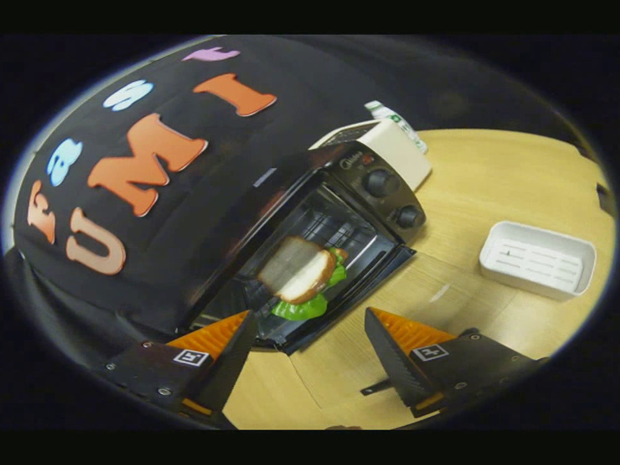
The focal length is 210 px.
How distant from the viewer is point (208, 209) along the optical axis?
1.889ft

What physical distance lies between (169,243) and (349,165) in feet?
2.01

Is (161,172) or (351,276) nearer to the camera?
(351,276)

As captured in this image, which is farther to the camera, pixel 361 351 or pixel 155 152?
pixel 155 152

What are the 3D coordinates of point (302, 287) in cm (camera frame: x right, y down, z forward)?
(-0.9, 8.0, 25.8)

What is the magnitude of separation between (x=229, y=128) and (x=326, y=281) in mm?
544

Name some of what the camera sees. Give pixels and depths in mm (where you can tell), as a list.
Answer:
- white rectangular tray [535, 261]
- black toaster oven [335, 219]
- cream-coloured appliance [400, 152]: 312 mm
- light wooden table [503, 181]

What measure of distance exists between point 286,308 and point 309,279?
0.205 feet

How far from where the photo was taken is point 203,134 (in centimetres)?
48.1

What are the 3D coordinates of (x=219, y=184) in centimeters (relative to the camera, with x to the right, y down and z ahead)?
(-26.1, -16.3, 56.2)

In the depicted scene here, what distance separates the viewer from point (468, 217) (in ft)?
0.80

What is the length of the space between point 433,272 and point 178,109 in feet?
2.41

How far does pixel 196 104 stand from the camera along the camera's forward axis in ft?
1.41

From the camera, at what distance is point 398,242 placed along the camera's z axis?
0.885 ft

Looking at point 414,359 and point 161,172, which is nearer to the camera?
point 414,359

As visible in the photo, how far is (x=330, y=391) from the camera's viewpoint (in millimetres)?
219

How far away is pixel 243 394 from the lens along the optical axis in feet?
1.02

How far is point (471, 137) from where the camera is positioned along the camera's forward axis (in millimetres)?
307
